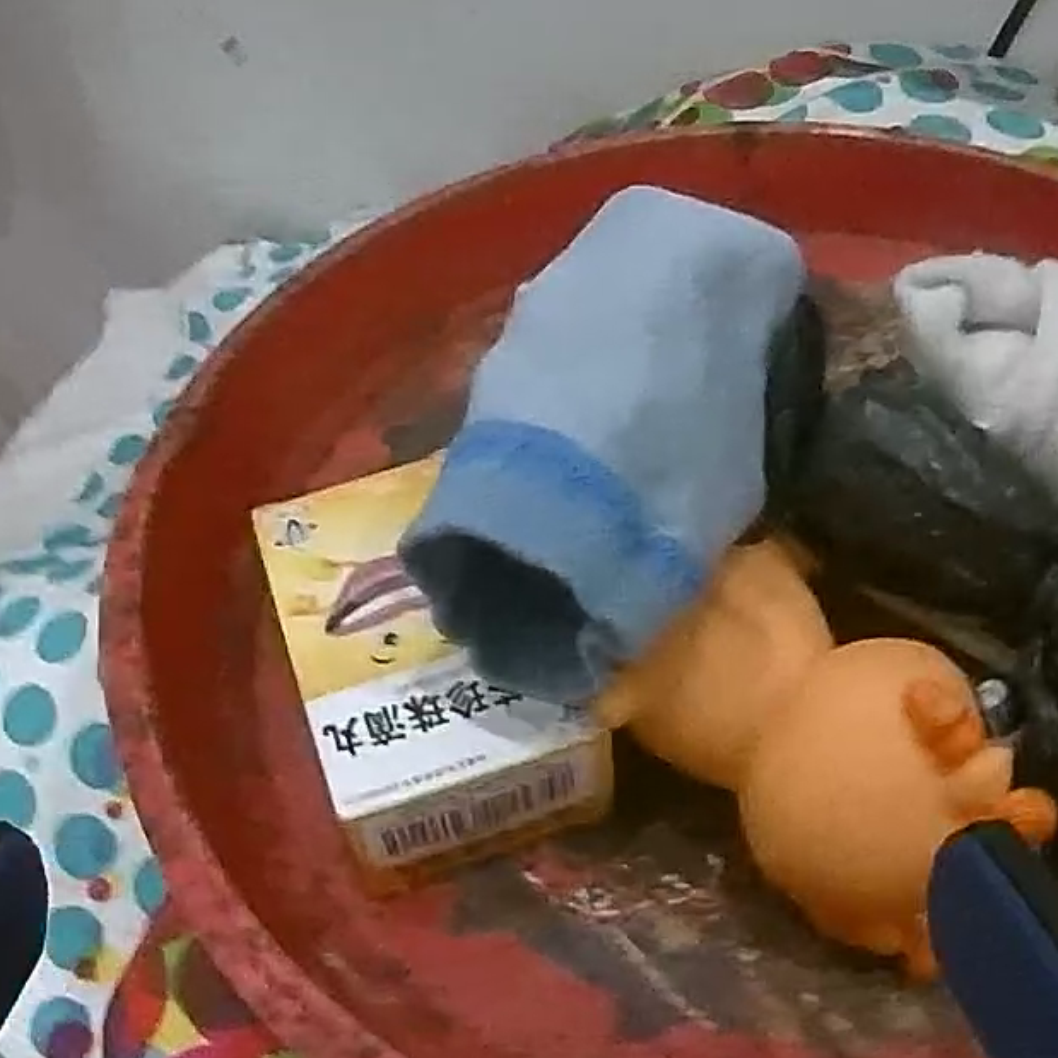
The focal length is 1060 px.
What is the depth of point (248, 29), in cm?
59.3
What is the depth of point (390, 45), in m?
0.56
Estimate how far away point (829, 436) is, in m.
0.18
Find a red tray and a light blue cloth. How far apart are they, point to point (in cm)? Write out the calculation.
Red tray: pixel (609, 1026), depth ≈ 17.2 cm
Light blue cloth: pixel (609, 455), depth ≈ 15.5 cm
Difference in the image plane ≈ 9.9 cm
Depth difference = 17.2 - 15.5 = 1.7 cm
Total distance = √(difference in the image plane² + depth difference²) = √(9.9² + 1.7²) = 10.0 cm
